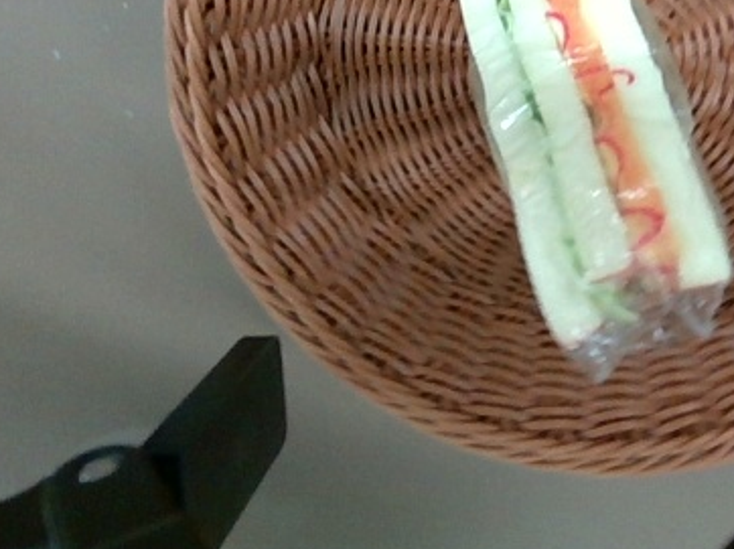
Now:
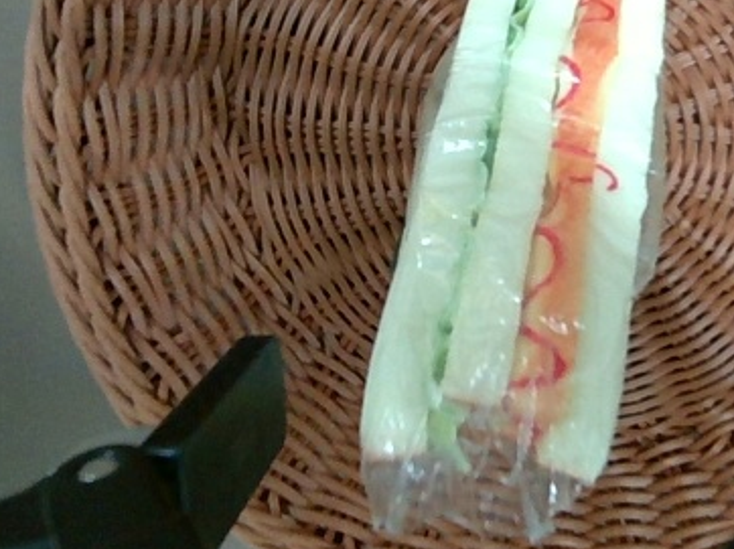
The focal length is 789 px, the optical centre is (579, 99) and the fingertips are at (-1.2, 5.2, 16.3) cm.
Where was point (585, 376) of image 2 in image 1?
[677, 215]
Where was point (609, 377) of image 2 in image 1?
[695, 204]
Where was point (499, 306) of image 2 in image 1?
[590, 204]
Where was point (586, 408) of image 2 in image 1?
[692, 235]
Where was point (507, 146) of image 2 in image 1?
[544, 98]
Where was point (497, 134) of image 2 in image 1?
[533, 94]
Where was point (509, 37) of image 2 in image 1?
[504, 23]
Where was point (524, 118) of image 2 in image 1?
[544, 72]
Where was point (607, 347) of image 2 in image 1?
[681, 186]
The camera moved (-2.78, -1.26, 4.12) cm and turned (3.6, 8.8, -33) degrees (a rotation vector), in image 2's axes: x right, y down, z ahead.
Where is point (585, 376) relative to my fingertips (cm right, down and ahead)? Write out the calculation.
Same point in image 1: (677, 215)
Lens distortion: small
Corrected for the turn = (677, 215) rotated by (-3.6, -8.8, 33) degrees = (468, 265)
Parallax in x = 468 - 585 = -117 px
Pixels from centre = 468 - 579 = -111 px
Depth = (focal length * move right - pixels from centre * move ahead) / parallax = (789 * (-2.78) - (-111) * 4.12) / (-117) = (-2193.42 - (-457.32)) / (-117) = -1736.1 / (-117) = 14.8 cm
Right of the camera = (x - centre x) * depth / focal length = (585 - 579) * 14.8 / 789 = 0.1 cm
Down from the camera = (y - centre y) * depth / focal length = (376 - 99) * 14.8 / 789 = 5.2 cm
From the fingertips = (right, down, depth) - fingertips = (0.1, 5.2, 14.8) - (-1.2, 5.2, 16.3) = (1.3, 0.0, -1.5) cm
Would the fingertips close on that exact spot? yes
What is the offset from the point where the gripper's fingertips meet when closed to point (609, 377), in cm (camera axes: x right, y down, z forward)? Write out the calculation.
Same point in image 1: (695, 204)
Lens distortion: small
Corrected for the turn = (695, 204) rotated by (-3.6, -8.8, 33) degrees = (490, 264)
Parallax in x = 490 - 609 = -119 px
Pixels from centre = 490 - 579 = -89 px
Depth = (focal length * move right - pixels from centre * move ahead) / parallax = (789 * (-2.78) - (-89) * 4.12) / (-119) = (-2193.42 - (-366.68)) / (-119) = -1826.74 / (-119) = 15.4 cm
Right of the camera = (x - centre x) * depth / focal length = (609 - 579) * 15.4 / 789 = 0.6 cm
Down from the camera = (y - centre y) * depth / focal length = (377 - 99) * 15.4 / 789 = 5.4 cm
From the fingertips = (right, down, depth) - fingertips = (0.6, 5.4, 15.4) - (-1.2, 5.2, 16.3) = (1.8, 0.2, -0.9) cm
Would the fingertips close on that exact spot? yes
